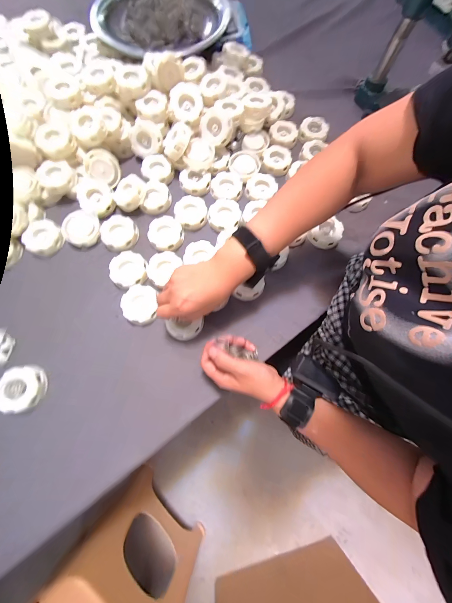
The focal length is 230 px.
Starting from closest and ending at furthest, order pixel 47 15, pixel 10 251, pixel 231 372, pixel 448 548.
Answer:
pixel 448 548 → pixel 231 372 → pixel 10 251 → pixel 47 15

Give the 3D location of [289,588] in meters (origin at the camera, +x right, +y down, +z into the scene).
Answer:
(0.184, 0.838, 0.680)

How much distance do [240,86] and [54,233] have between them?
1.602ft

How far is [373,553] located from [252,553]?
1.503ft

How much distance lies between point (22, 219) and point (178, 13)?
0.631m

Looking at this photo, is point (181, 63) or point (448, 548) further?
point (181, 63)

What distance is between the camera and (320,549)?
0.777m

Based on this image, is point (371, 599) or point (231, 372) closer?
point (231, 372)

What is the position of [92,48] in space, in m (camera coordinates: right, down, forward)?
(-0.322, -0.609, 0.560)

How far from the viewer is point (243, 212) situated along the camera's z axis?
44.6cm

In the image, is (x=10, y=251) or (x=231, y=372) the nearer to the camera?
(x=231, y=372)

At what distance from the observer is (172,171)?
0.459 meters

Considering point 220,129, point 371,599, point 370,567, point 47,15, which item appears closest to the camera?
point 220,129

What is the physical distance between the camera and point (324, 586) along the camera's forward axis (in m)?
0.679

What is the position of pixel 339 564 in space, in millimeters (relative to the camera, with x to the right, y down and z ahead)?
(360, 831, 735)

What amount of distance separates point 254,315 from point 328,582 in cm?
88.8

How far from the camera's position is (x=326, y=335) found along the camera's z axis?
1.232 feet

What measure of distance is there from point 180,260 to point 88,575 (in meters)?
0.688

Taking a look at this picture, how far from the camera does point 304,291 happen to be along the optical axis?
1.390 feet

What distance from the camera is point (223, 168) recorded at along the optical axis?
0.478m

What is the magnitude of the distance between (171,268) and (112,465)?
0.364m

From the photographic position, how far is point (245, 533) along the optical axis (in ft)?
2.838

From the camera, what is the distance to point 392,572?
842mm
